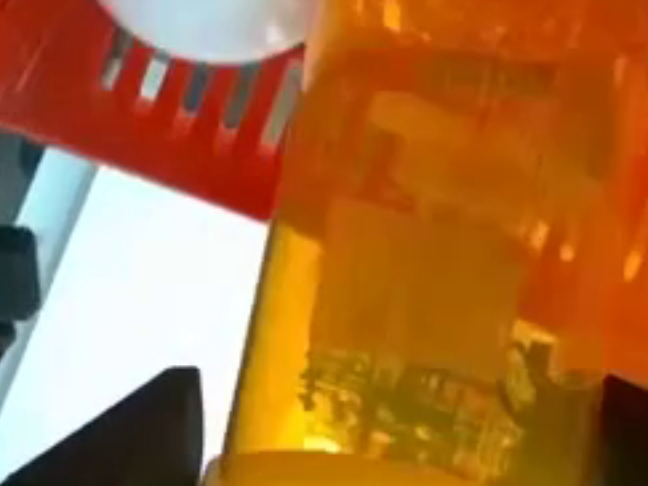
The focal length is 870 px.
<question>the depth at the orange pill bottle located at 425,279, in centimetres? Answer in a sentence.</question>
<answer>The distance from the camera to the orange pill bottle located at 425,279 is 9.0 cm.</answer>
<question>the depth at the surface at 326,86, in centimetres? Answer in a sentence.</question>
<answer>The distance from the camera to the surface at 326,86 is 9.8 cm.</answer>
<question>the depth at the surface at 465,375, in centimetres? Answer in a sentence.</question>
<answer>The distance from the camera to the surface at 465,375 is 8.8 cm.</answer>
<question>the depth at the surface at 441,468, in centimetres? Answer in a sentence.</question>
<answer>The distance from the camera to the surface at 441,468 is 8.7 cm.</answer>
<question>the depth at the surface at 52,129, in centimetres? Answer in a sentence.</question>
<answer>The distance from the camera to the surface at 52,129 is 13.5 cm.</answer>
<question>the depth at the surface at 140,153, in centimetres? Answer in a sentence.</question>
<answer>The distance from the camera to the surface at 140,153 is 13.9 cm.</answer>
